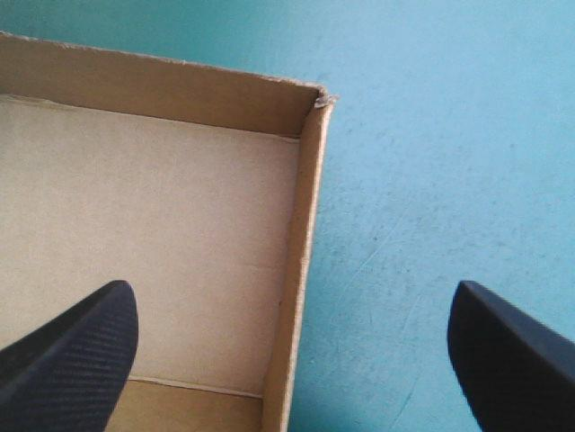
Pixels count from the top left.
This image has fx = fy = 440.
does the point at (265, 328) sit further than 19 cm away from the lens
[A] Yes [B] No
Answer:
A
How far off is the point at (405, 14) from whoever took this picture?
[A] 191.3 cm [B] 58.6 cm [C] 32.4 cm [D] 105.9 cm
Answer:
C
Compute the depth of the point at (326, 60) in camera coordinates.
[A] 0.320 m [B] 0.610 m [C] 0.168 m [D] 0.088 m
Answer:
A
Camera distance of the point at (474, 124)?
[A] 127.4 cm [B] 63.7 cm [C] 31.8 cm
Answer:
C
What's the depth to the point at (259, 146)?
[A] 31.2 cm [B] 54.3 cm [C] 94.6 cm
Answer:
A
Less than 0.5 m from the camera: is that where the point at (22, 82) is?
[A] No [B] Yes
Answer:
B
